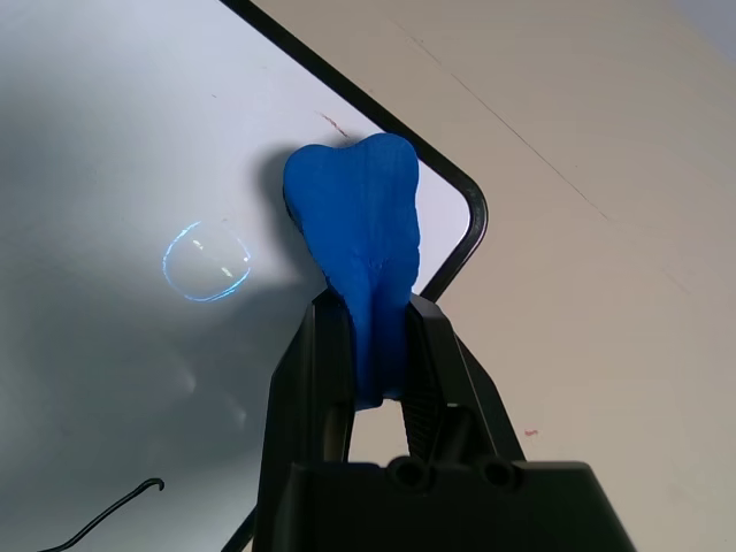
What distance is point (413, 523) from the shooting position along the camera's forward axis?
0.057 meters

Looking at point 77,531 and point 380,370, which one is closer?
point 380,370

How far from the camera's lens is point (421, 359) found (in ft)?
0.320

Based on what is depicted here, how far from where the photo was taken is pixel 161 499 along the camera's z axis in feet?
0.524

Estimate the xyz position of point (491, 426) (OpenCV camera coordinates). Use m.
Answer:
(0.023, 0.027, 0.081)

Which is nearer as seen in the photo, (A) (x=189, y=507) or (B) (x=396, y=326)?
(B) (x=396, y=326)

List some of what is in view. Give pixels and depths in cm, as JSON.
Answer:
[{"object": "blue eraser", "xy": [359, 247], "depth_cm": 11.7}]

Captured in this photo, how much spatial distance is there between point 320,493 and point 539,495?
30 mm

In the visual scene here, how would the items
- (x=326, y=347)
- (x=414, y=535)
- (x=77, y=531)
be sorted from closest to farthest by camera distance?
(x=414, y=535) < (x=326, y=347) < (x=77, y=531)

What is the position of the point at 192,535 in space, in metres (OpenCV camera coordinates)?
(-0.061, 0.094, 0.163)

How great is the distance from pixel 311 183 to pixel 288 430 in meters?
0.065

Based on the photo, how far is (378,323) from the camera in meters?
0.111

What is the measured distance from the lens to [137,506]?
0.158 m

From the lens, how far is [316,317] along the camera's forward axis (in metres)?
0.104

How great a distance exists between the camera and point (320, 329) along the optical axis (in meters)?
0.100

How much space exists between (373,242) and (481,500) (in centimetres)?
7.1

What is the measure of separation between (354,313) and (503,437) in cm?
4.4

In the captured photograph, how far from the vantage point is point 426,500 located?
6.0cm
